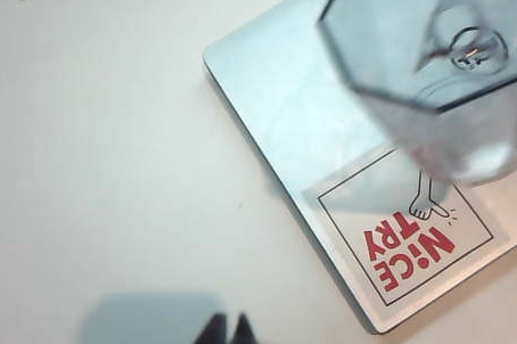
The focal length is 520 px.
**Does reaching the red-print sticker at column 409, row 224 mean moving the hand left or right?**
right

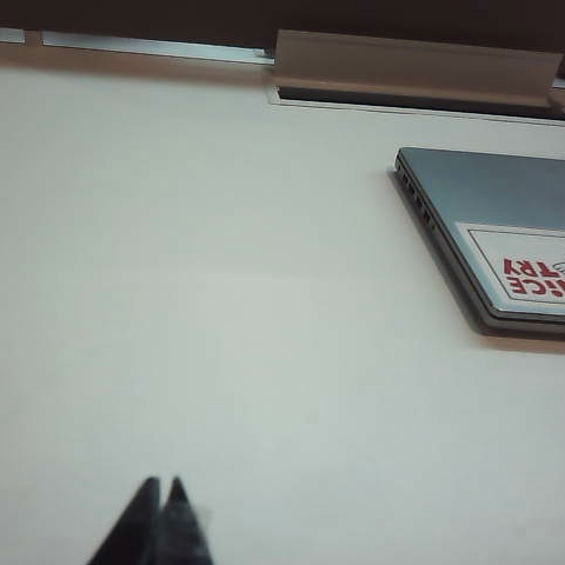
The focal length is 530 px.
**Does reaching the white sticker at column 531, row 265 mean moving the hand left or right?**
right

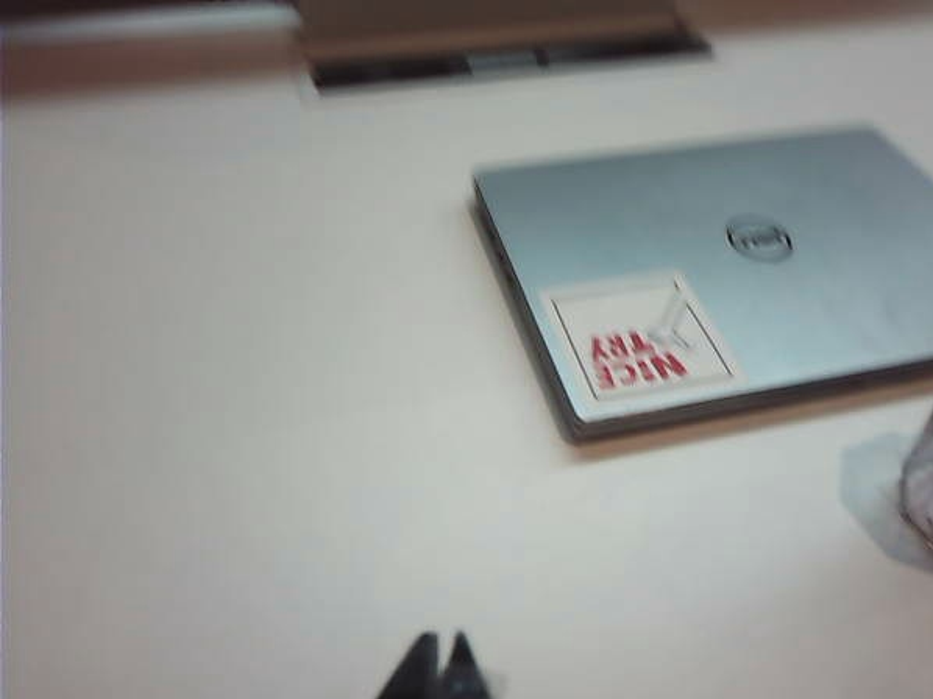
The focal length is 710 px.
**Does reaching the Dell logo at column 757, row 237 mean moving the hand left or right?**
right

